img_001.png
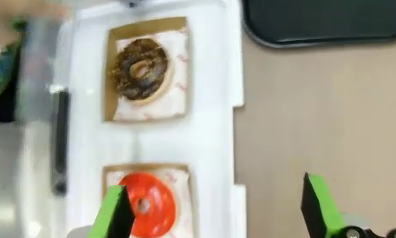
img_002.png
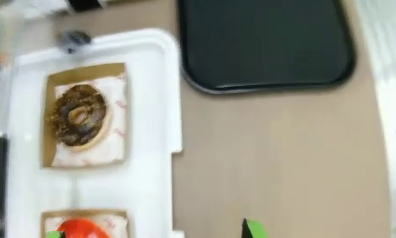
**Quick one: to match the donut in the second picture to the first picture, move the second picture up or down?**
up

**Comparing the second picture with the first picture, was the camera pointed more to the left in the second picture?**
no

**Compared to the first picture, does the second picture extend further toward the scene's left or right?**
right

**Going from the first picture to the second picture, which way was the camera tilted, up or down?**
up

